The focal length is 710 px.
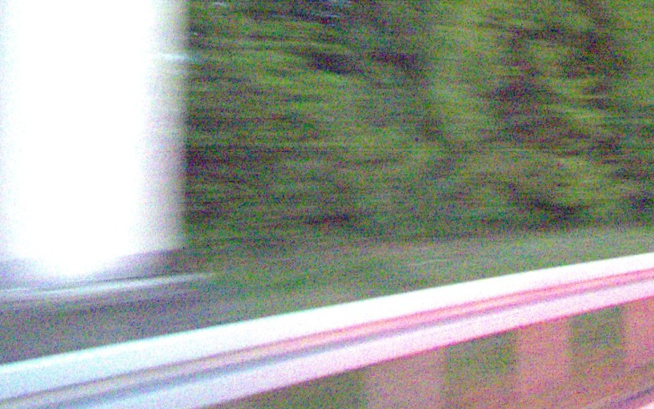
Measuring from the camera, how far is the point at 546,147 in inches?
494

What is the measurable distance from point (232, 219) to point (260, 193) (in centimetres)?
53

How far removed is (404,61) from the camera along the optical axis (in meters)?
10.2

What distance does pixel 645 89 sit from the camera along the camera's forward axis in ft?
45.9

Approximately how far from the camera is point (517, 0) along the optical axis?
470 inches

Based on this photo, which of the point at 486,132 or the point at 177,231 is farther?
the point at 486,132

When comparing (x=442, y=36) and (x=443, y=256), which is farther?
(x=442, y=36)

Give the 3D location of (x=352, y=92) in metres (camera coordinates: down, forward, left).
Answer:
(-1.42, 9.28, -0.32)

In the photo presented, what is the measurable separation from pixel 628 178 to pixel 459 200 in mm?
5735

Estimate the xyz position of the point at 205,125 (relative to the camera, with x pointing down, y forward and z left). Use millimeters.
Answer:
(-884, 8172, 1422)

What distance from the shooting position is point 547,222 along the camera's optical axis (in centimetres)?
1230

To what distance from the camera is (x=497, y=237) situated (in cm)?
1092

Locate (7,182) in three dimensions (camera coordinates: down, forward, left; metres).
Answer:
(-0.12, 3.91, 1.82)

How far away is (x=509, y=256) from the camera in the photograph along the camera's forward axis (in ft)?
31.1

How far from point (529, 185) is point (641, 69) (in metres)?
3.96

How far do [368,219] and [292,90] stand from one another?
80.4 inches

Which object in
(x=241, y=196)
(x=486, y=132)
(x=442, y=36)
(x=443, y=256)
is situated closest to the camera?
(x=241, y=196)

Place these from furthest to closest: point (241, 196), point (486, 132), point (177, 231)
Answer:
point (486, 132) → point (241, 196) → point (177, 231)

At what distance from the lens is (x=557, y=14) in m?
12.6

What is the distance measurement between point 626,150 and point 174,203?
10.6m

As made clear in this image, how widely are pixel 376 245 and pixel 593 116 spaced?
5.72 metres

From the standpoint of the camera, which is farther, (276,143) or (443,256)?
(443,256)

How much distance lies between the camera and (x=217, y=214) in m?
7.84
